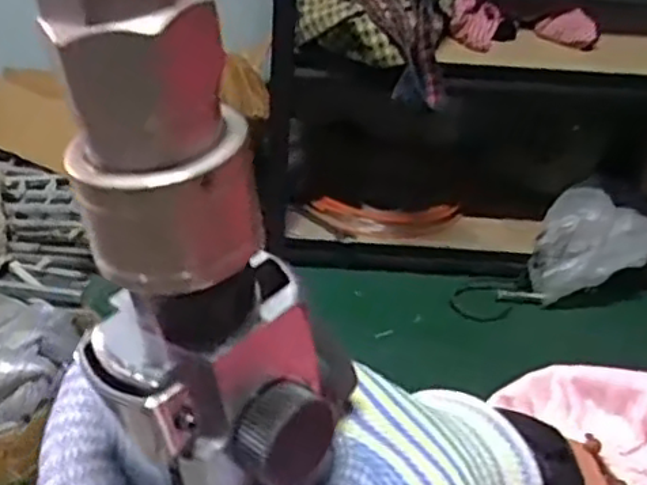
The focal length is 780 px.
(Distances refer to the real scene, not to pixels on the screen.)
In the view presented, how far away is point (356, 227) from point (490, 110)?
290 millimetres

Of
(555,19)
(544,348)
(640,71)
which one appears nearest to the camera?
(640,71)

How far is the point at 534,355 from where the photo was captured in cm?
147.5

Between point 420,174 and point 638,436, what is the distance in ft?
4.401

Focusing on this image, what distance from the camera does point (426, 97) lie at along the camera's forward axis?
111.5 cm

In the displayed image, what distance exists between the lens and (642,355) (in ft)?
4.592

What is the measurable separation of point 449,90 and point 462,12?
0.478ft

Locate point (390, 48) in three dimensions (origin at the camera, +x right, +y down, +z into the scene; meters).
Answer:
(0.091, -0.264, 1.077)

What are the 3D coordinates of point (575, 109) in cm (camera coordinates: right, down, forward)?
(39.9, -21.1, 126.9)

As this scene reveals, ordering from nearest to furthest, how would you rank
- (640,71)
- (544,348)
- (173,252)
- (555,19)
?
(173,252) < (640,71) < (555,19) < (544,348)

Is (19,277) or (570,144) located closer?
(19,277)

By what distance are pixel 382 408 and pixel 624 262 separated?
3.937 ft

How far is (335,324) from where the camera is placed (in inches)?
54.97

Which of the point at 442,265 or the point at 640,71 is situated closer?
the point at 640,71

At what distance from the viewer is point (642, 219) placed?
1.364 meters

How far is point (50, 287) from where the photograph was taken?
1.253 meters

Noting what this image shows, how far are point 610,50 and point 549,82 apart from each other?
0.390ft

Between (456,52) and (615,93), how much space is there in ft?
0.800

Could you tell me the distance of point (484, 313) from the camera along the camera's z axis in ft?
4.295

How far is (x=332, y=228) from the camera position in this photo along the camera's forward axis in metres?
1.354

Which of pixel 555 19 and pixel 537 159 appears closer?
pixel 555 19

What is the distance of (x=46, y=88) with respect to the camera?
4.981ft

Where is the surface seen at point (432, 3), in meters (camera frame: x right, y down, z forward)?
(0.159, -0.349, 1.160)
